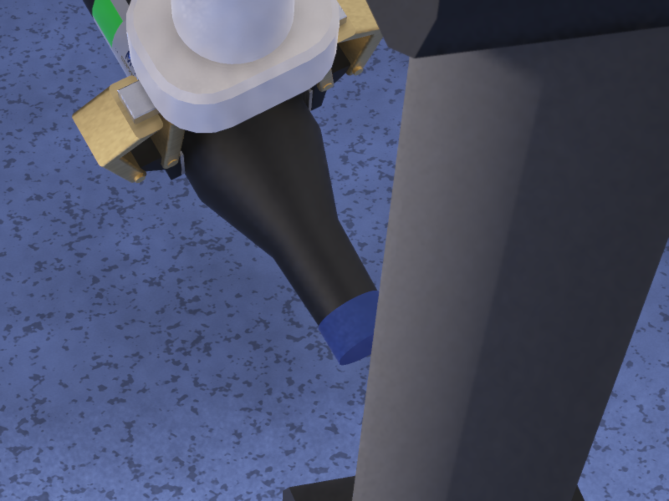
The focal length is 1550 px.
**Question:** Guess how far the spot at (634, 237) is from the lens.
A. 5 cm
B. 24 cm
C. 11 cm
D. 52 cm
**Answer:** B

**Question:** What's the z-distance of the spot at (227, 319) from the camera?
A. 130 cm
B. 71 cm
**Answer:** B

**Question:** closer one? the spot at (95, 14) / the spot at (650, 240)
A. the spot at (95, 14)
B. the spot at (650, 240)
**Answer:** B

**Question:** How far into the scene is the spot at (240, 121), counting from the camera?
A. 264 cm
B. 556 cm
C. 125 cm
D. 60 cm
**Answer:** D

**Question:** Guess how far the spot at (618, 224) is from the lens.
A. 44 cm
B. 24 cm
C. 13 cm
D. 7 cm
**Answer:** B

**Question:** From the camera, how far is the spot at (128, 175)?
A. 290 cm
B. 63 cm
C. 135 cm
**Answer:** B

